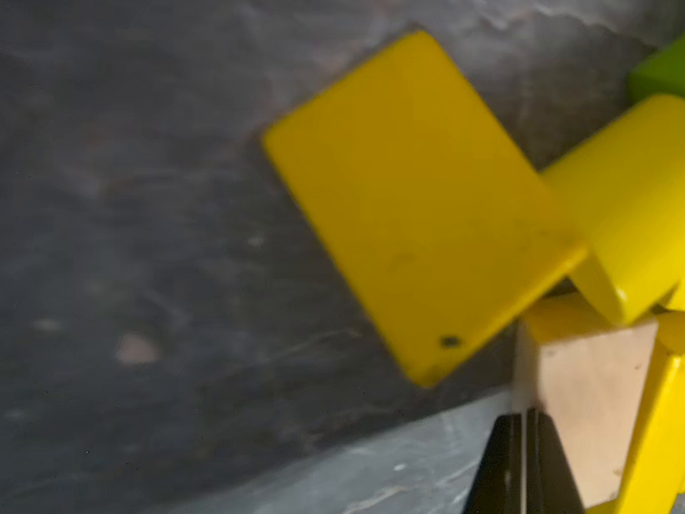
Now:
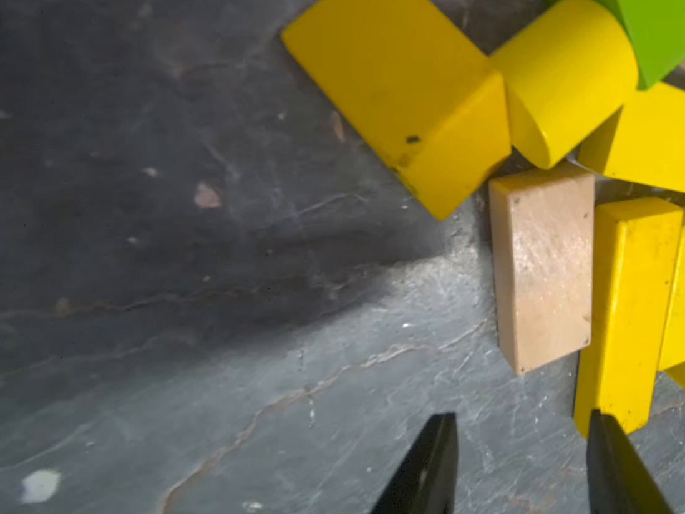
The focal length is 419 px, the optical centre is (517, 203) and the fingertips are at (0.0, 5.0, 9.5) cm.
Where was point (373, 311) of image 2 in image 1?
[359, 457]
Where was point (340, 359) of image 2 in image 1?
out of view
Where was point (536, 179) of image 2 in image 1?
[581, 324]
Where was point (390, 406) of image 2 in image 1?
out of view
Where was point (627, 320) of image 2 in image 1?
[659, 452]
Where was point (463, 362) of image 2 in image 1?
[462, 494]
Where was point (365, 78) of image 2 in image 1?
[384, 226]
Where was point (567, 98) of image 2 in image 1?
[658, 252]
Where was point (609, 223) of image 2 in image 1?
[661, 355]
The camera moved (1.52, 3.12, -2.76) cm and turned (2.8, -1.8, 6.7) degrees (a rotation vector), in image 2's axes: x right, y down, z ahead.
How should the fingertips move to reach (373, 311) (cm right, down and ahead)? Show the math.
Match in image 1: (359, 457)
Lens distortion: small
With the camera's turn undone = (359, 457) rotated by (-2.8, 1.8, -6.7) degrees = (401, 500)
Shift in y = 500 - 311 = 189 px
Pixels from centre = 500 - 203 = 297 px
Depth = (focal length * move down - pixels from centre * move ahead) / shift = (419 * 3.12 - 297 * (-2.76)) / 189 = (1307.28 - (-819.72)) / 189 = 2127 / 189 = 11.3 cm
Right of the camera ~ -3.9 cm
Down from the camera ~ 2.7 cm
Offset = (right, down, depth) - fingertips = (-3.9, 2.7, 11.3) - (0.0, 5.0, 9.5) = (-3.9, -2.3, 1.8) cm
Between the fingers? no
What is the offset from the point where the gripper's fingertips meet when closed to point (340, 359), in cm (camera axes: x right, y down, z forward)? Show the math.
Match in image 1: out of view, so can't triangulate
Estimated depth ~ 11.6 cm
Right of the camera ~ -4.9 cm
Down from the camera ~ 4.1 cm
Offset = (right, down, depth) - fingertips = (-4.9, 4.1, 11.6) - (0.0, 5.0, 9.5) = (-4.9, -0.9, 2.1) cm
Between the fingers? no
